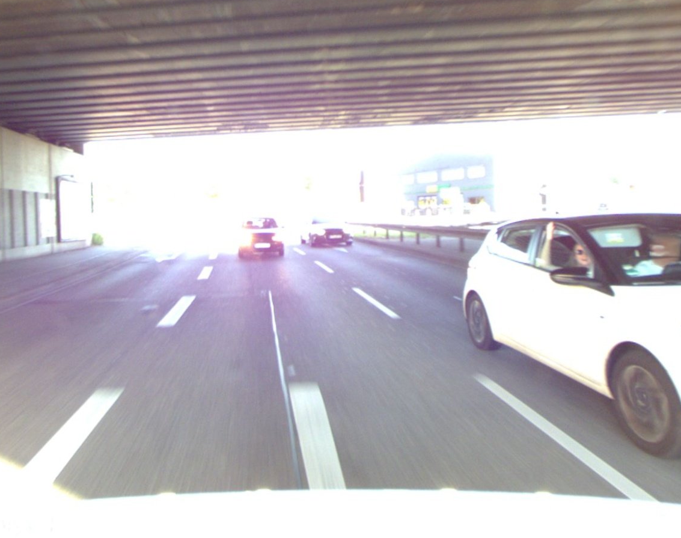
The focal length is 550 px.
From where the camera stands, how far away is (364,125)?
73.5ft

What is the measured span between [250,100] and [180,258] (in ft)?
24.6

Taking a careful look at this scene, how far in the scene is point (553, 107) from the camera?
20.5 metres

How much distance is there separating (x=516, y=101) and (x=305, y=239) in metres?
10.4

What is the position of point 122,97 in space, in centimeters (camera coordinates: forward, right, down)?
(1528, -657, -513)

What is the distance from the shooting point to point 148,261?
19.9m

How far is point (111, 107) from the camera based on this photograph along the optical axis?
1631cm

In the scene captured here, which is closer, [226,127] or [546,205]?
[226,127]

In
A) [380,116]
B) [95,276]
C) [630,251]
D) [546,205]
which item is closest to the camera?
[630,251]

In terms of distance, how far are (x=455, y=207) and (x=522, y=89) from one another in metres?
47.7

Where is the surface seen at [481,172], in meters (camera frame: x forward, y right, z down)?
(65.00, 15.68, -11.31)

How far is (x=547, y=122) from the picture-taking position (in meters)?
23.9

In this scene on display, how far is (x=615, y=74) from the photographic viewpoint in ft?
50.9

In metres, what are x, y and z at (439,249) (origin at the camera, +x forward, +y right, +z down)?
(18.76, 3.14, -0.73)

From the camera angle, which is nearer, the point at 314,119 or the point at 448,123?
the point at 314,119

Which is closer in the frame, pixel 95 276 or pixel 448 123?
pixel 95 276

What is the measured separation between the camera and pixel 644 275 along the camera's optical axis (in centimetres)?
542

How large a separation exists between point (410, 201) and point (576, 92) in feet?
191

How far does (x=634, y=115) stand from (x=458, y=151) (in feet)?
147

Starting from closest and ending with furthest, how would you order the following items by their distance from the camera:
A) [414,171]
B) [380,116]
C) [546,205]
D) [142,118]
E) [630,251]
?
[630,251]
[142,118]
[380,116]
[546,205]
[414,171]

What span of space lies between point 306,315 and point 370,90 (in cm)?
918

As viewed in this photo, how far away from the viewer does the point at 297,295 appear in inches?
433

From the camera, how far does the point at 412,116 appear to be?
20.8m
